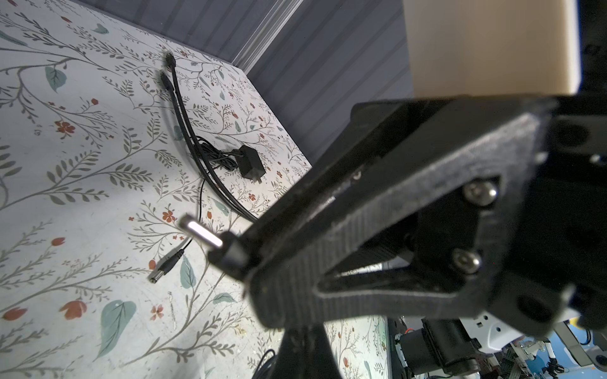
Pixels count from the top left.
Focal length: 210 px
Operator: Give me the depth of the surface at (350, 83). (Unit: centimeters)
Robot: about 61.0 centimeters
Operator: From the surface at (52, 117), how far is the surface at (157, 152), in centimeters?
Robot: about 8.4 centimeters
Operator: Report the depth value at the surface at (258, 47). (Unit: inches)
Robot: about 25.7 inches
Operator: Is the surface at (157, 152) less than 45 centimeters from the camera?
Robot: yes
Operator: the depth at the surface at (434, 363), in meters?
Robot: about 0.378 meters
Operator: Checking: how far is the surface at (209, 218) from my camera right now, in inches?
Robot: about 10.3 inches
